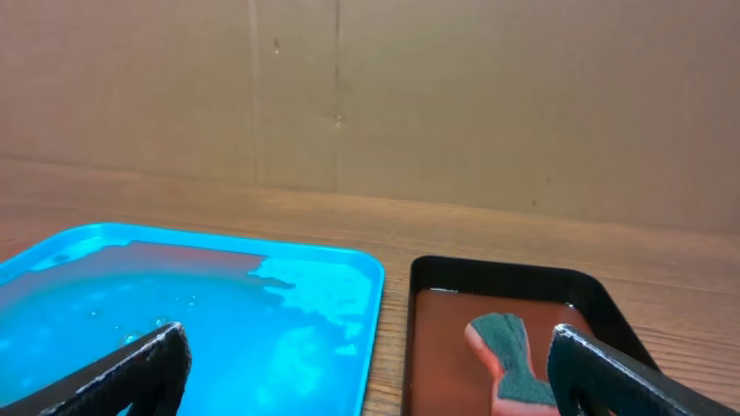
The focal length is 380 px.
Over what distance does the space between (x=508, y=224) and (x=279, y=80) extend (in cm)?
42.8

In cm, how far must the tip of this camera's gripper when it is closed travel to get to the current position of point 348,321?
28.1

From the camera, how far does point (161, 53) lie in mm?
633

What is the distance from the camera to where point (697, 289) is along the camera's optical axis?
43.1 centimetres

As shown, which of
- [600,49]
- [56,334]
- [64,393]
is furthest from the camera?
[600,49]

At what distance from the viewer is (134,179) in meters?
0.687

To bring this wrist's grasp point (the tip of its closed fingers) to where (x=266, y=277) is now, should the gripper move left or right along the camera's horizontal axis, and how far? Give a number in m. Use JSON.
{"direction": "left", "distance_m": 0.112}

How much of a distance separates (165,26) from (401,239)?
0.521m

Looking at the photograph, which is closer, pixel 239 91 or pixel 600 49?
pixel 600 49

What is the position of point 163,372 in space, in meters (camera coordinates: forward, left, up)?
(0.084, 0.046, -0.038)

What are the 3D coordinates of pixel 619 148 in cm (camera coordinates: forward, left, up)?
(54.9, -37.3, 8.6)

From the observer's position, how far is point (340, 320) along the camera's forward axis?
1.195ft

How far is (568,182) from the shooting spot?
58.0 cm

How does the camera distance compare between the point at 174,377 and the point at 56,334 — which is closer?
the point at 174,377

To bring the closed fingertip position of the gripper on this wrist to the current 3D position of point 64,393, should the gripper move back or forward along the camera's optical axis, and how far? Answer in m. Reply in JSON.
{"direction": "back", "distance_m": 0.035}

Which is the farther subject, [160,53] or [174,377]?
[160,53]

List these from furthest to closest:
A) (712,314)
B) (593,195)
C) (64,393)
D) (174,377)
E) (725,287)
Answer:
(593,195)
(725,287)
(712,314)
(174,377)
(64,393)

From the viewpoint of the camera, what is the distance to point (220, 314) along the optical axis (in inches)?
14.36

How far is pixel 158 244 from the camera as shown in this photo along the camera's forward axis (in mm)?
478

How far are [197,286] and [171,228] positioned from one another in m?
0.160

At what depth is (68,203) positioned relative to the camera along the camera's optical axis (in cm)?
58.4

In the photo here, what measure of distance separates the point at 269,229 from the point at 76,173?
454mm

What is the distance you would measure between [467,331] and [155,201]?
0.521 meters

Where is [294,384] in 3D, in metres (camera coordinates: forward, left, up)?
(0.296, 0.057, -0.141)

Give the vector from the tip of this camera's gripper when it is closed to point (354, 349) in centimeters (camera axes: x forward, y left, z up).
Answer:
(23.8, 1.1, -9.2)

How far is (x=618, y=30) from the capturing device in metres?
0.498

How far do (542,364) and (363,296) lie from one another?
17.9 centimetres
